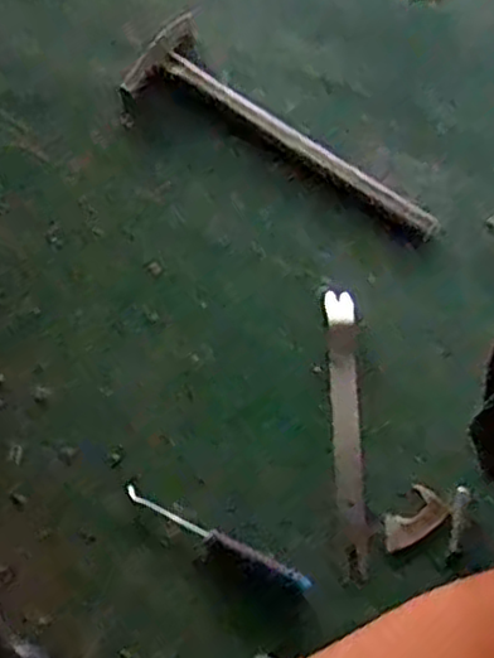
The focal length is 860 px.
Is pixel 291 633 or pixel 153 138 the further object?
pixel 153 138

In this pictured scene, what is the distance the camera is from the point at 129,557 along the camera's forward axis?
0.678 meters

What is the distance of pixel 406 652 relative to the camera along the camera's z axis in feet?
1.138

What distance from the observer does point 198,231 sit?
0.746 metres

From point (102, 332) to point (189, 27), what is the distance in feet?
0.988

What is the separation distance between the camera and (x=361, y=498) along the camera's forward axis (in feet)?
2.255

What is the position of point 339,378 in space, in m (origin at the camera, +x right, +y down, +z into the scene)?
(0.078, 0.042, 0.715)

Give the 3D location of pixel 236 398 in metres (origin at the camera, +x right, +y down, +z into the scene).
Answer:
(-0.009, 0.058, 0.719)

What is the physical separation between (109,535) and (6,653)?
4.28 inches

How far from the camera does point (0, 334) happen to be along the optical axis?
2.385 ft

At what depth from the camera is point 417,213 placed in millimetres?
735

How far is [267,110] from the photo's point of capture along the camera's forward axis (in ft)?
2.519

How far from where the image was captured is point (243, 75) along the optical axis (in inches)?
31.24

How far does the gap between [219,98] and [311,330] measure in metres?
0.230

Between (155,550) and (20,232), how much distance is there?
29.4 cm

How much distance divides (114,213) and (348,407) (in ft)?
0.866

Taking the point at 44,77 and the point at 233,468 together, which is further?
the point at 44,77

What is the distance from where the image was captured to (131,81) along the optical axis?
0.770m

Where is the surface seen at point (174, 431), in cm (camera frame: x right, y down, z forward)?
(-5.9, 8.4, 70.5)

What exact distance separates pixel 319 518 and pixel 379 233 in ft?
0.805
